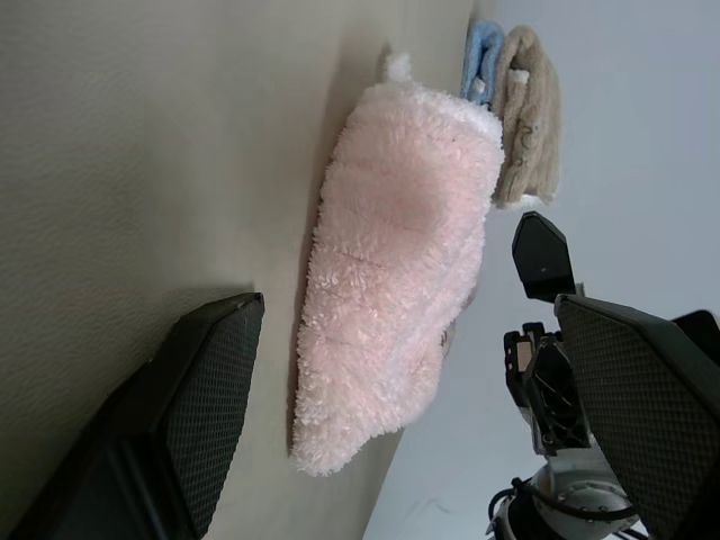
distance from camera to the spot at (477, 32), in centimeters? 36.7 centimeters
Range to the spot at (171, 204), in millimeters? 76 millimeters
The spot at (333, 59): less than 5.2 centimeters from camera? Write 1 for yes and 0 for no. 0
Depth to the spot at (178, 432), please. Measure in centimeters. 6.1 centimeters
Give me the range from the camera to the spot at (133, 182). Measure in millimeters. 68 millimeters
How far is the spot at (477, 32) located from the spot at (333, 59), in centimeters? 30.7 centimeters
